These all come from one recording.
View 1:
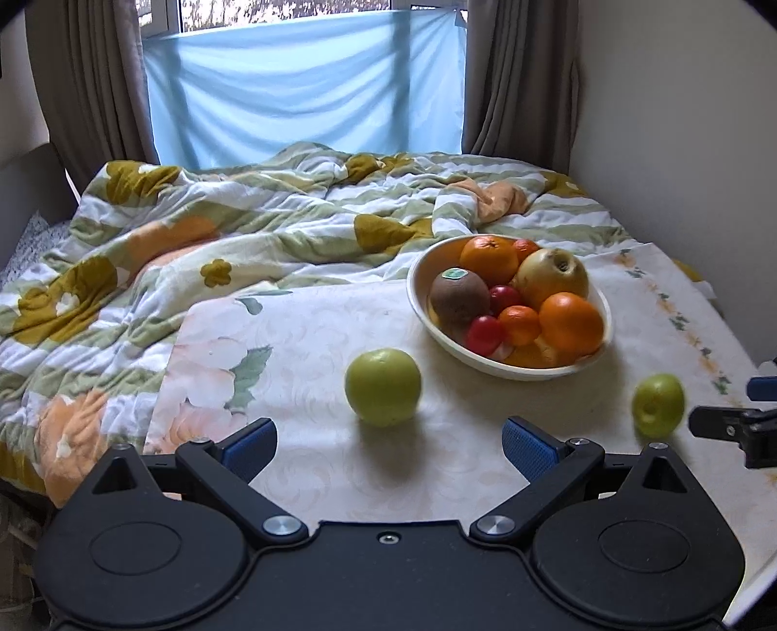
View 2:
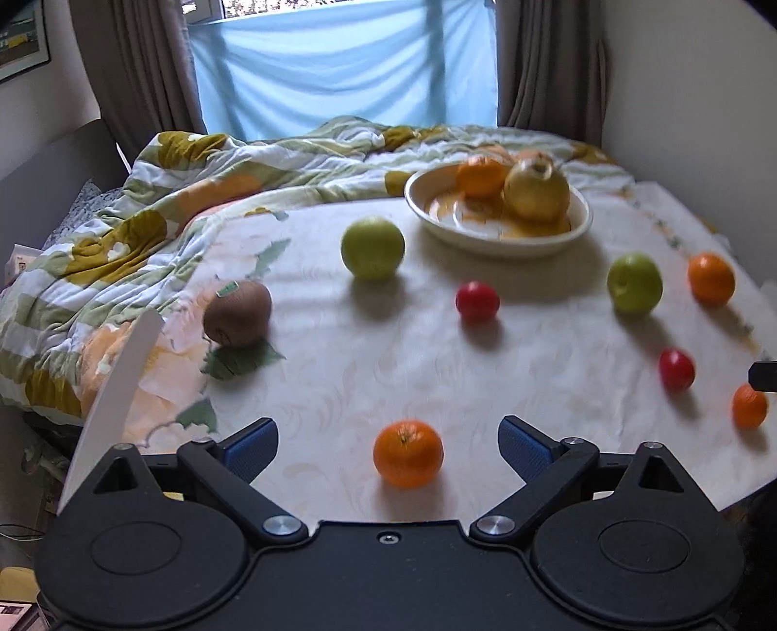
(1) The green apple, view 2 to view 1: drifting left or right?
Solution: left
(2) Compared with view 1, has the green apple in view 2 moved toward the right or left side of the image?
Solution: right
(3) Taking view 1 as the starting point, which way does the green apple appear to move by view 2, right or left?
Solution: right
